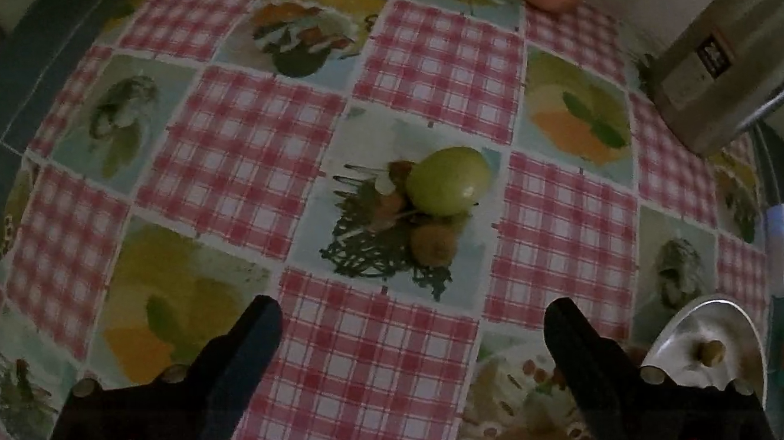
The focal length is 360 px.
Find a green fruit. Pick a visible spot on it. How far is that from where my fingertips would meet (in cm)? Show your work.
Where the fingertips would meet: at (408, 291), depth ≈ 13.1 cm
Green fruit: at (444, 185), depth ≈ 20.5 cm
Forward = object depth - fingertip depth = 20.5 - 13.1 = 7.4 cm
Right of the fingertips ≈ 2.0 cm
Down from the fingertips ≈ -4.1 cm
Distance = sqrt(forward^2 + right^2 + down^2) = sqrt(7.4^2 + 2.0^2 + (-4.1)^2) = 8.7 cm
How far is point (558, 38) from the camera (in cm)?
31.5
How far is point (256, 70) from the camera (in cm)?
24.9
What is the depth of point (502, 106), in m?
0.27
